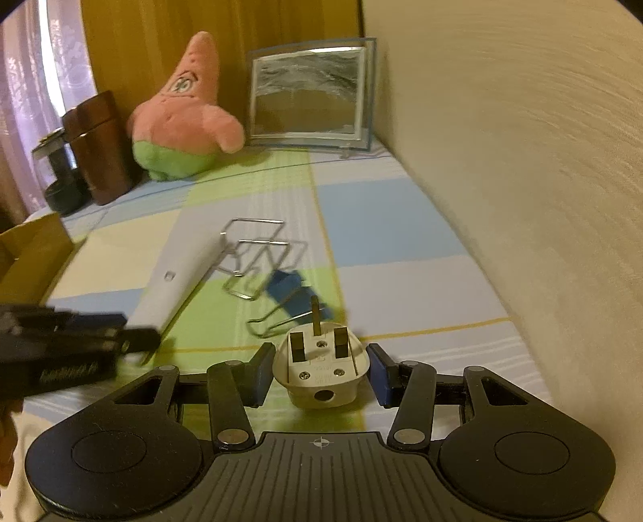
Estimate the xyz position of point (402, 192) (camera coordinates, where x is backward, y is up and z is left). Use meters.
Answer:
(-0.316, 0.095, -0.091)

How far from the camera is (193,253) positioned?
0.251 m

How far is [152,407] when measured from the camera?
0.202ft

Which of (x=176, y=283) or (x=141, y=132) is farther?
(x=141, y=132)

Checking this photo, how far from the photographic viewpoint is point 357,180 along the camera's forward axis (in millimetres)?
346

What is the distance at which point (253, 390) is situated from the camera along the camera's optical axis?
0.302ft

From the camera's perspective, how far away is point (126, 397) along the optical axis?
6.6 cm

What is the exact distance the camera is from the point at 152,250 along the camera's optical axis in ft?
0.950

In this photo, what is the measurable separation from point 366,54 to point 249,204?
0.864ft

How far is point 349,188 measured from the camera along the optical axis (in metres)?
0.333

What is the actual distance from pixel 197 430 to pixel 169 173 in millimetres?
395

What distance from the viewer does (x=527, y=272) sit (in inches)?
6.53

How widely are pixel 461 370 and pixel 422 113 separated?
0.875 ft

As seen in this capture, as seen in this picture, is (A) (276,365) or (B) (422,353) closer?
(A) (276,365)

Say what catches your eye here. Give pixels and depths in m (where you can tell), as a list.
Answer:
- wire stand (261, 257)
- plug (319, 371): 0.124 m

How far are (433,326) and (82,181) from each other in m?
0.620

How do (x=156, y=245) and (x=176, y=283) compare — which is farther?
(x=156, y=245)

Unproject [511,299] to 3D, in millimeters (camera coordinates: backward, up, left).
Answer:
(-187, -16, -139)
